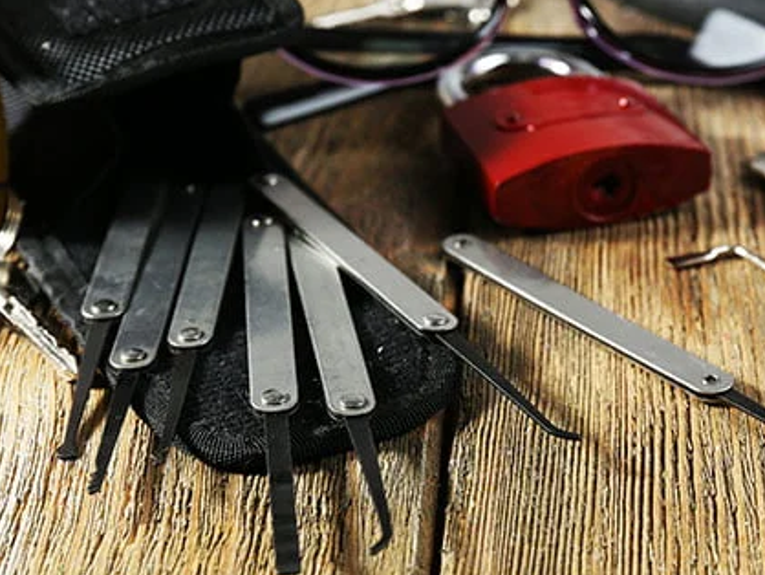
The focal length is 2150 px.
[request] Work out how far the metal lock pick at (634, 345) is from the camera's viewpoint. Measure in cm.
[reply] 42.0 centimeters
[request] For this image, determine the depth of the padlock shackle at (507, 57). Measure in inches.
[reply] 20.0 inches
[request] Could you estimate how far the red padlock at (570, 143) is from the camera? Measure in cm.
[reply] 45.7 centimeters
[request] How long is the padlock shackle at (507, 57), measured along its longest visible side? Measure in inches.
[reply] 1.5 inches
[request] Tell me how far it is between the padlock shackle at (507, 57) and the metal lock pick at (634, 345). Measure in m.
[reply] 0.112 meters
